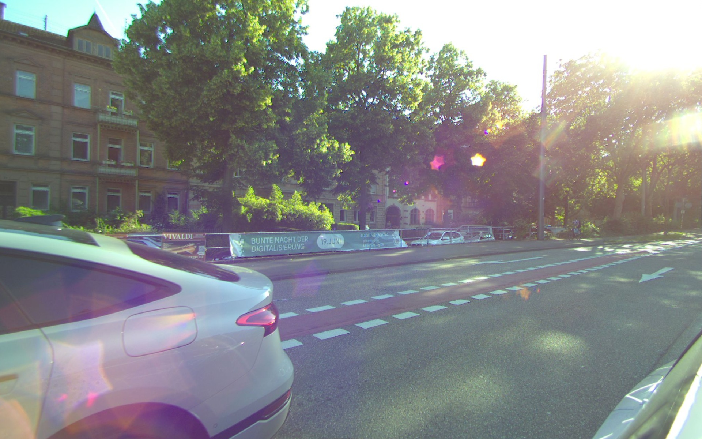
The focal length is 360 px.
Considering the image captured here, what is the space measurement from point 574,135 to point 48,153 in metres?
43.9

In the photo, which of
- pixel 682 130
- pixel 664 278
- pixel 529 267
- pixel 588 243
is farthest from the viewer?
pixel 682 130

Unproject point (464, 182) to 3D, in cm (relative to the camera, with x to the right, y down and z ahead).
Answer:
(1016, -271, 3109)

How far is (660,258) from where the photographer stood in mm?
13954

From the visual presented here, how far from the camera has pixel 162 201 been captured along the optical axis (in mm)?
29588

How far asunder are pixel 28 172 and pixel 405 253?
84.4 ft

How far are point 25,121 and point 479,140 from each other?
3297 centimetres

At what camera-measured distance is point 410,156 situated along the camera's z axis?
24285mm

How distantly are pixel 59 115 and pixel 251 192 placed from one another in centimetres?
1482

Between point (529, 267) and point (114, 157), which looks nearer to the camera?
point (529, 267)

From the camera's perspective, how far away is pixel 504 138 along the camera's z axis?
32.2 m

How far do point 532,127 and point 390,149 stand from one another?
18454 mm

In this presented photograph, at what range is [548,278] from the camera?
30.6 feet

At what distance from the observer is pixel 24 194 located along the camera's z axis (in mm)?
23952

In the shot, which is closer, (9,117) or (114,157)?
(9,117)

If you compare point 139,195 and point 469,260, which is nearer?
point 469,260

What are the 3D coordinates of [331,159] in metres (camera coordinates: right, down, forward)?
(-0.73, -2.58, 17.45)

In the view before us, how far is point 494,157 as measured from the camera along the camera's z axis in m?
33.0

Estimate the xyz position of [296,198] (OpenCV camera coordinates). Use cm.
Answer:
(-414, -136, 3038)

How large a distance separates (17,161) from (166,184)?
29.9ft

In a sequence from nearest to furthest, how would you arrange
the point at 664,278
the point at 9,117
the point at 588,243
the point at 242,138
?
the point at 664,278 → the point at 242,138 → the point at 588,243 → the point at 9,117

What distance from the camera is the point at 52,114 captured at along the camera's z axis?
81.5 feet

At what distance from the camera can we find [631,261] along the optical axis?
1307 cm
